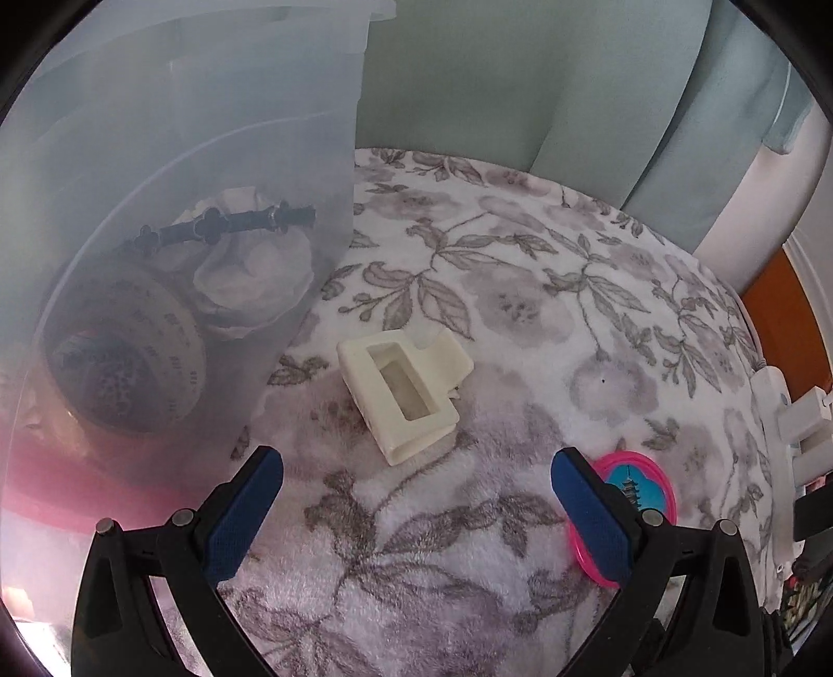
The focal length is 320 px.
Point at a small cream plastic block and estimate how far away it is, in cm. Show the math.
Position in the image: (400, 386)
Opposite edges: (358, 408), (465, 352)
Apparent span = sqrt((465 - 358)**2 + (408 - 352)**2) = 121 px
True span ~ 4.9 cm
Distance = focal length * true span / apparent span = 320 * 4.9 / 121 = 13.0 cm
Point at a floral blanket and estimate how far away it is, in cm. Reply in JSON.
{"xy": [435, 565], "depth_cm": 10.9}
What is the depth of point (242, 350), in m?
0.123
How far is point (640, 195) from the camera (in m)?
0.243
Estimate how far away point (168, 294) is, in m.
0.070
